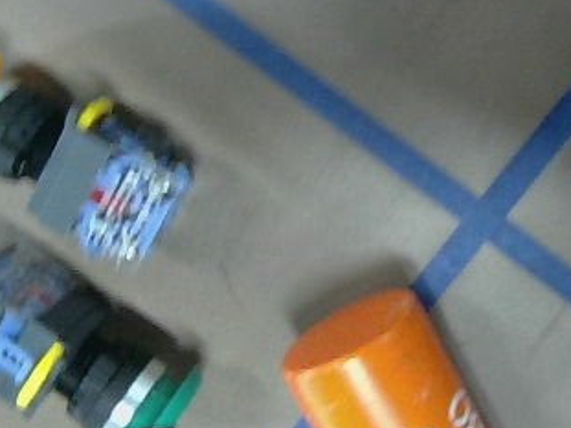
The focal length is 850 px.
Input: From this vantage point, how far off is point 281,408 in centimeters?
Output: 29.8cm
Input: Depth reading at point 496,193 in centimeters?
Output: 26.5cm
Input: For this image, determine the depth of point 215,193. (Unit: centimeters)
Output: 28.3cm
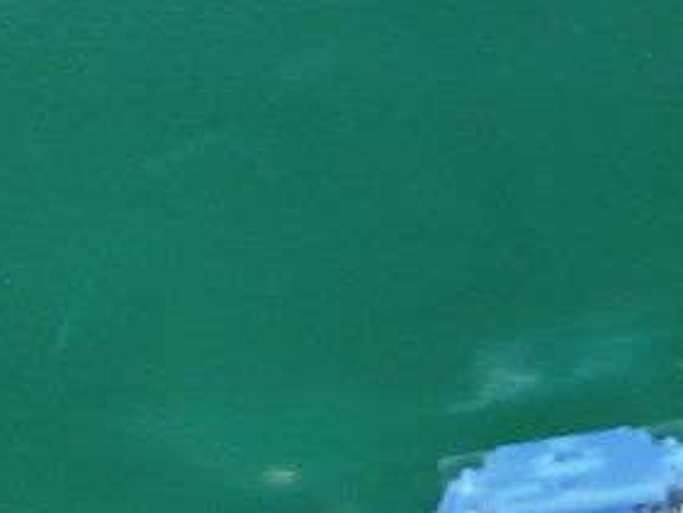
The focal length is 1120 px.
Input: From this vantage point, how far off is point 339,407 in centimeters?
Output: 14.6cm
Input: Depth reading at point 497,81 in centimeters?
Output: 13.8cm
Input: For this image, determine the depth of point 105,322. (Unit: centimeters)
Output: 14.8cm
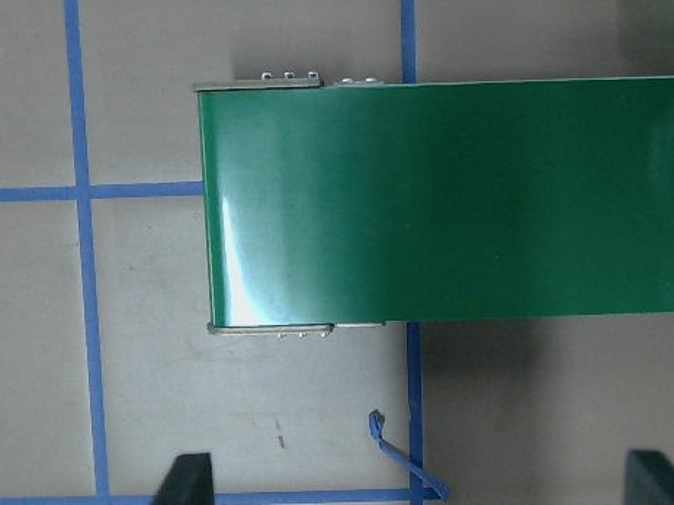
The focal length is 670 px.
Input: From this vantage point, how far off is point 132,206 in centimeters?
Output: 49.9cm
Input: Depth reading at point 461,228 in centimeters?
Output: 41.7cm
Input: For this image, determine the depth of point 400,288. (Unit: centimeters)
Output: 42.4cm
